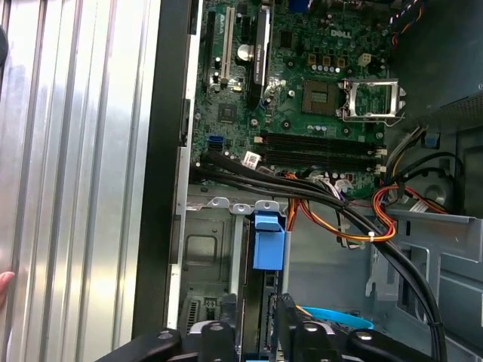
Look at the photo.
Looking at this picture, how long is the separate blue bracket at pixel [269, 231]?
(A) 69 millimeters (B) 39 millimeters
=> (B)
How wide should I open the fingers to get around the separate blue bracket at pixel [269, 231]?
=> 21 millimeters.
